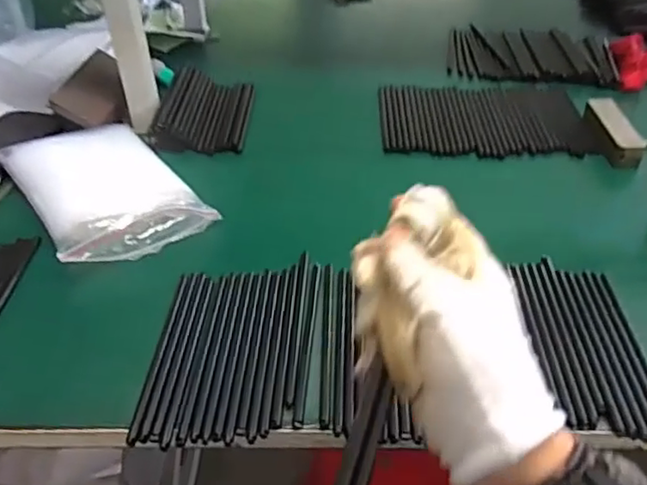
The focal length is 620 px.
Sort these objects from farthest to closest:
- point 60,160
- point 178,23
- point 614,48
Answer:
1. point 178,23
2. point 614,48
3. point 60,160

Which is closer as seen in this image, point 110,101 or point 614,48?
point 110,101

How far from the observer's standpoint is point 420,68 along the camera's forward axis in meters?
0.997

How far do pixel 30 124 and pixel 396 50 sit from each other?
59.0cm

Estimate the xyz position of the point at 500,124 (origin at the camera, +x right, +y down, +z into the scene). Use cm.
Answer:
(23.4, -15.5, 81.1)

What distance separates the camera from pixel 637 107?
2.937 ft

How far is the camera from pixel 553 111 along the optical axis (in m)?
0.843

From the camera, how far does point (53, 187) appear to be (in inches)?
26.06

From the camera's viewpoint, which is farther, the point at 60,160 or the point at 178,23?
the point at 178,23

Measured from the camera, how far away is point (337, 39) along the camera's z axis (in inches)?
43.42

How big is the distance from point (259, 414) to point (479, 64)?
731mm

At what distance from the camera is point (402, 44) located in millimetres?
1098

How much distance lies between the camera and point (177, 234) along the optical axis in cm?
63.6

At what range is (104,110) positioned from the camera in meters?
0.802

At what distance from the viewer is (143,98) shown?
2.602 ft

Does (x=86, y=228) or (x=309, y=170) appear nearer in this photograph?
(x=86, y=228)

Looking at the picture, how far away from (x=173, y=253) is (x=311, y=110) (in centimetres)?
33.1

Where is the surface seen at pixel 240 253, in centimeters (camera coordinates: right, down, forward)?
(-8.4, 1.1, 63.1)

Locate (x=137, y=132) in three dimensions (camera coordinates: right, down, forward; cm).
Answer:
(-23.3, -13.8, 79.0)

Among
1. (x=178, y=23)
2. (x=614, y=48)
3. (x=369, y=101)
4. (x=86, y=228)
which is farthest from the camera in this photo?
(x=178, y=23)

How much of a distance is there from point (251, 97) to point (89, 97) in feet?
0.690

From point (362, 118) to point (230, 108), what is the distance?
177 millimetres

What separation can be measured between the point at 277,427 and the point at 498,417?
0.230m
